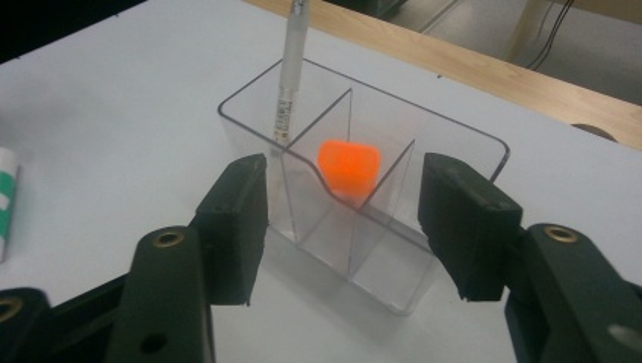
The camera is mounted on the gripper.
Can you estimate how far pixel (358, 238) is from the white pen at pixel (288, 76)? Tell me briefly. Answer: Close to 9.8 centimeters.
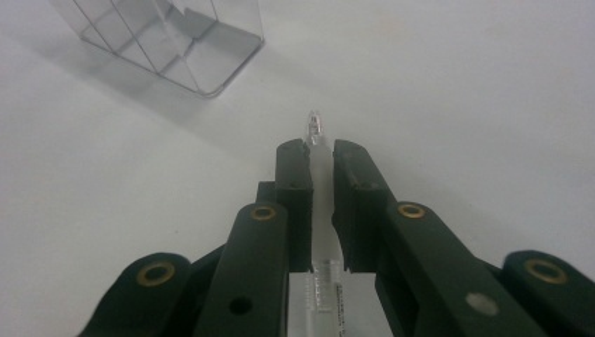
Can you estimate how far the organizer at pixel (169, 42) is from pixel (410, 65)? Tell me briefly. Answer: Close to 13.5 centimeters.
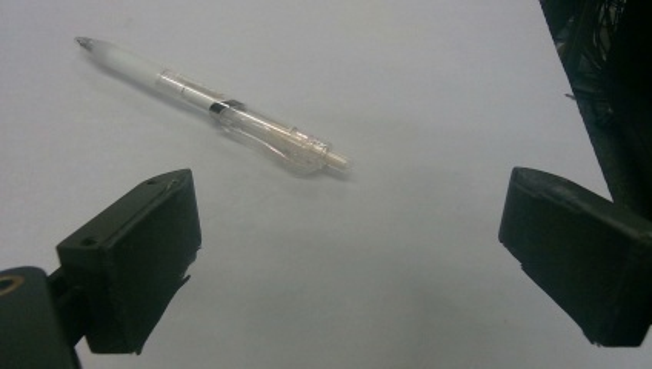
Can you estimate how far pixel (251, 312) is from the pen at pixel (223, 108)? Tell me briefly. Answer: Close to 8.9 centimeters.
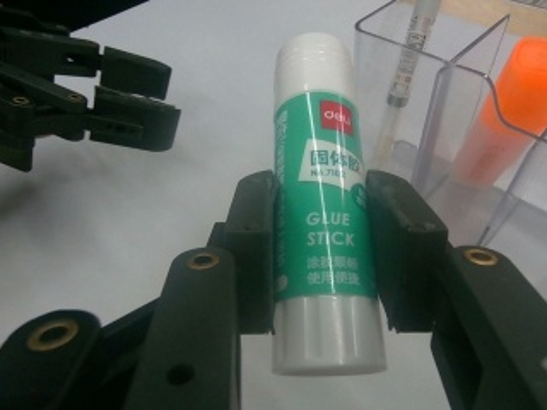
Can you estimate how far pixel (513, 193) is from pixel (21, 287)? Tell me briefly. Answer: Close to 25.3 centimeters.
